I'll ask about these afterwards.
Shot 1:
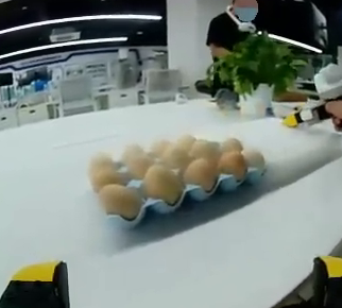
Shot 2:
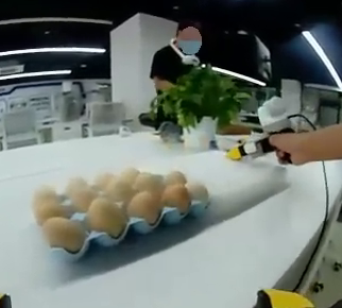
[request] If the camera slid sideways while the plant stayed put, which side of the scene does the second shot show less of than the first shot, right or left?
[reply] Left
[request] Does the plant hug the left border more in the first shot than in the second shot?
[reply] No
